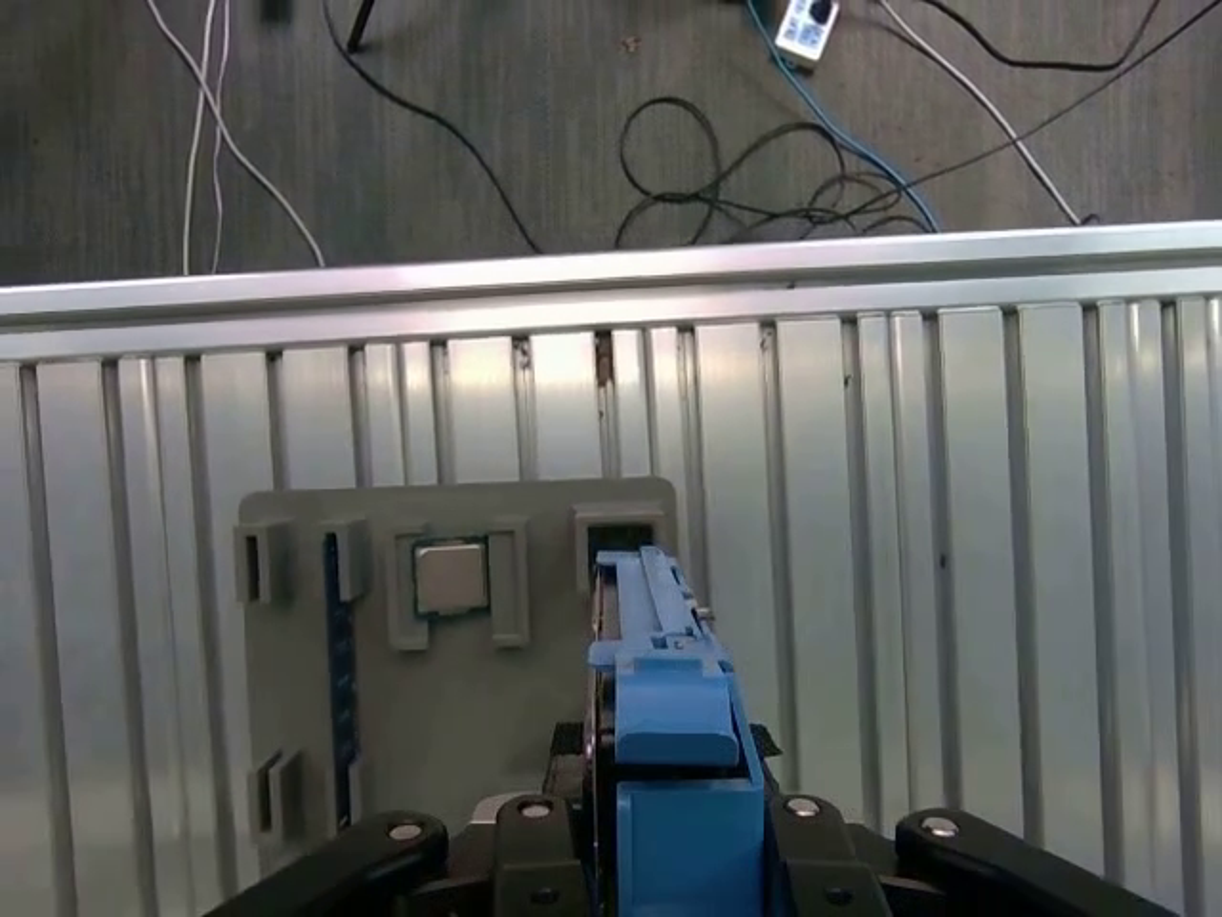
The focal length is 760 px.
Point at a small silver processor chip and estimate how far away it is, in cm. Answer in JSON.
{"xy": [453, 574], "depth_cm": 35.1}
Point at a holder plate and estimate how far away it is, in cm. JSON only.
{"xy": [306, 765], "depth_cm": 35.9}
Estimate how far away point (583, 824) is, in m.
0.120
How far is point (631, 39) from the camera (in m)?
1.200
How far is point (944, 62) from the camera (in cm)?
122.2
